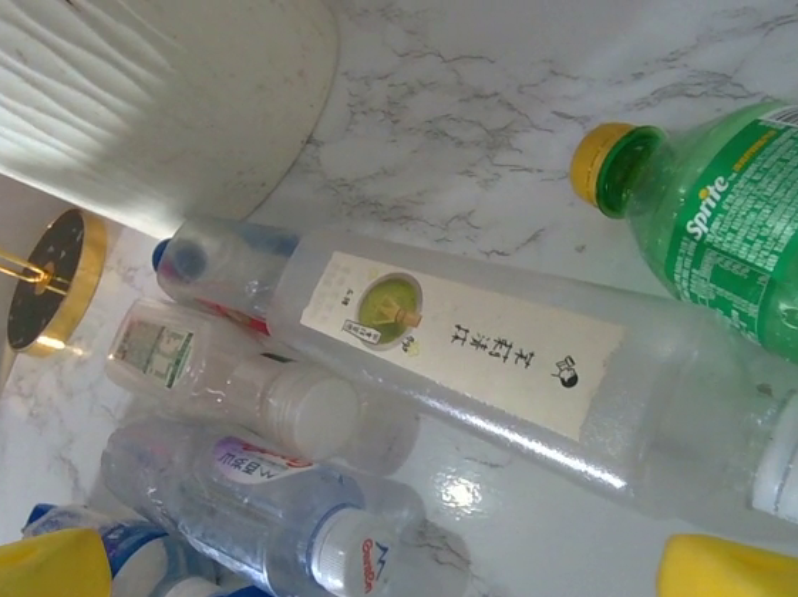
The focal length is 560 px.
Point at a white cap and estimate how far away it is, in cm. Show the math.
Location: (353, 562)
Endpoints: (334, 594), (373, 515)
Apparent size = sqrt((373 - 334)**2 + (594 - 515)**2) = 88 px
Actual size ~ 3.1 cm
Distance = focal length * actual size / apparent size = 560 * 3.1 / 88 = 19.7 cm
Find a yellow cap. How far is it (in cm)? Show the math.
Location: (596, 145)
Endpoints: (579, 193), (613, 123)
Apparent size = sqrt((613 - 579)**2 + (193 - 123)**2) = 78 px
Actual size ~ 2.6 cm
Distance = focal length * actual size / apparent size = 560 * 2.6 / 78 = 18.7 cm
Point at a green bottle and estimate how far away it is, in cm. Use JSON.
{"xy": [726, 202], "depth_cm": 14.1}
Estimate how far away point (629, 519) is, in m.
0.184
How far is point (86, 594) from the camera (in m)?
0.087
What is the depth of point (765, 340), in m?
0.144
